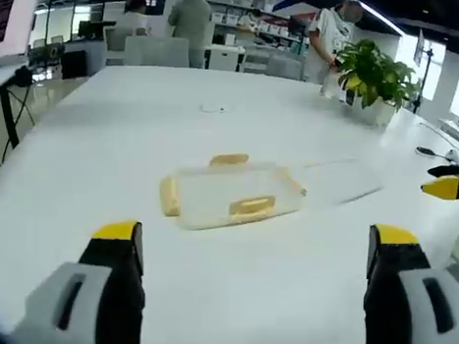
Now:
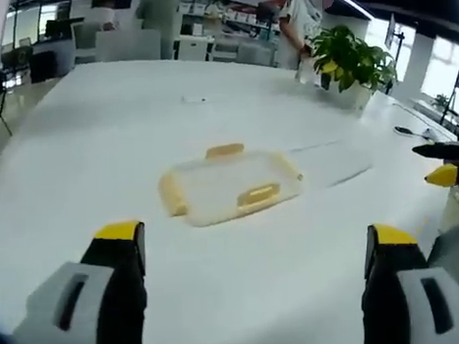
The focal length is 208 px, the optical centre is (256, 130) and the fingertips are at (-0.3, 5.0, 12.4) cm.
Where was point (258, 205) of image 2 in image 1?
[253, 216]
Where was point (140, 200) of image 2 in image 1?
[139, 201]
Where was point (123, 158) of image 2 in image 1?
[131, 159]
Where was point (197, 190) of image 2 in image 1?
[192, 194]
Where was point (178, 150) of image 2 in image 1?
[185, 156]
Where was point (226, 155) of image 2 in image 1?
[229, 164]
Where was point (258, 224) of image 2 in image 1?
[254, 235]
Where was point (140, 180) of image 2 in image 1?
[143, 180]
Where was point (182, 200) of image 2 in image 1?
[176, 202]
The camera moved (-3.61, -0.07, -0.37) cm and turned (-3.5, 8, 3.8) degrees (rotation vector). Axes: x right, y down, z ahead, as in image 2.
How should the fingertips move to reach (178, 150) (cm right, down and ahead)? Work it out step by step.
Same point in image 1: (185, 156)
Lens distortion: small
With the camera's turn undone = (185, 156) rotated by (3.5, -8, -3.8) degrees = (153, 150)
Shift in x = 153 - 178 = -25 px
Pixels from centre = 153 - 256 = -103 px
Depth = (focal length * move right - pixels from centre * move ahead) / shift = (208 * (-3.61) - (-103) * (-0.37)) / (-25) = (-750.88 - 38.11) / (-25) = -788.99 / (-25) = 31.6 cm
Right of the camera ~ -12.6 cm
Down from the camera ~ 3.3 cm
From the fingertips = (right, down, depth) - fingertips = (-12.6, 3.3, 31.6) - (-0.3, 5.0, 12.4) = (-12.3, -1.7, 19.2) cm
Would the fingertips close on that exact spot? no
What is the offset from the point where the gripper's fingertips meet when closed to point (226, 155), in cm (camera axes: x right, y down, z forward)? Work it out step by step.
Same point in image 1: (229, 164)
Lens distortion: small
With the camera's turn undone = (229, 164) rotated by (3.5, -8, -3.8) degrees = (201, 155)
Shift in x = 201 - 226 = -25 px
Pixels from centre = 201 - 256 = -55 px
Depth = (focal length * move right - pixels from centre * move ahead) / shift = (208 * (-3.61) - (-55) * (-0.37)) / (-25) = (-750.88 - 20.35) / (-25) = -771.23 / (-25) = 30.8 cm
Right of the camera = (x - centre x) * depth / focal length = (226 - 256) * 30.8 / 208 = -4.4 cm
Down from the camera = (y - centre y) * depth / focal length = (155 - 130) * 30.8 / 208 = 3.7 cm
From the fingertips = (right, down, depth) - fingertips = (-4.4, 3.7, 30.8) - (-0.3, 5.0, 12.4) = (-4.1, -1.3, 18.4) cm
Would the fingertips close on that exact spot? no
